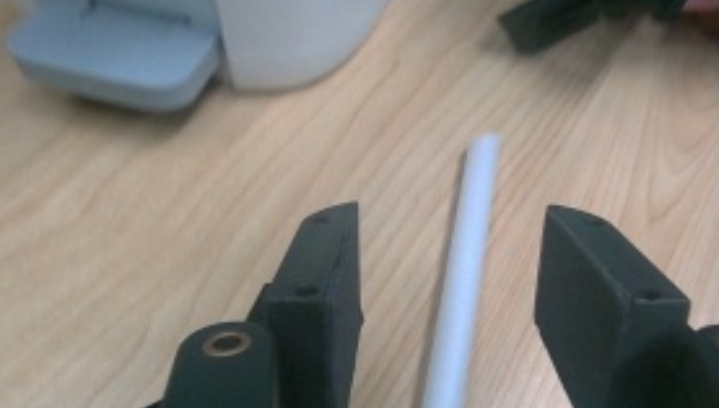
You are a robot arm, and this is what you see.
Looking through the camera, the paper tube at pixel (455,313) is about 0.180 m away.
The estimated depth of the surface at (1,339) from the camera is 0.175 m.
From the lens, the surface at (613,292) is about 0.075 m away.
From the lens, the surface at (92,344) is about 0.176 m away.
Along the camera's viewing axis, the surface at (593,326) is 0.082 m out.
